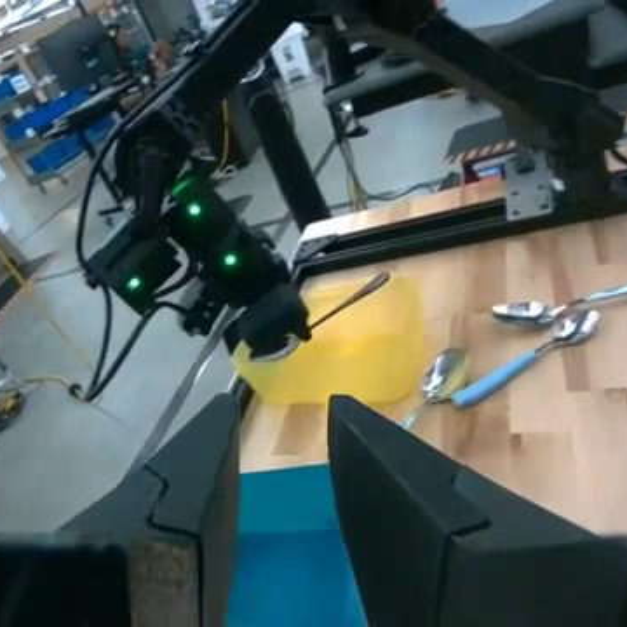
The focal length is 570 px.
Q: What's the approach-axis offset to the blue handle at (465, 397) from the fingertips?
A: 13.7 in.
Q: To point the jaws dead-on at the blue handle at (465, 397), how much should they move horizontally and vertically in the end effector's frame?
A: Right by 7.7 in, then down by 7.1 in.
